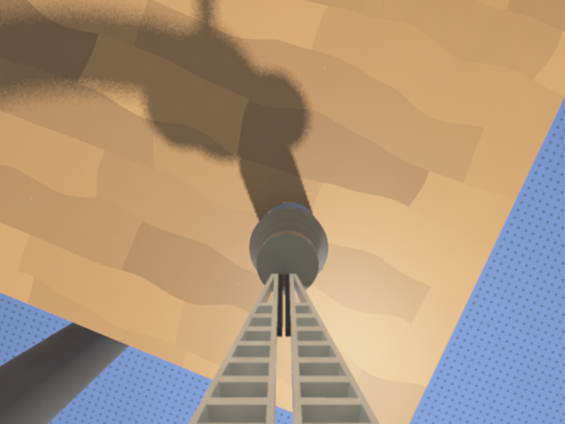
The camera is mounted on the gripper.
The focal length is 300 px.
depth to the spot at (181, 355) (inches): 11.7
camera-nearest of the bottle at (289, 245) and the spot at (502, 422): bottle at (289, 245)
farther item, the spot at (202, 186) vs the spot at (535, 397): spot at (535, 397)
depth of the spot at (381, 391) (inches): 11.5
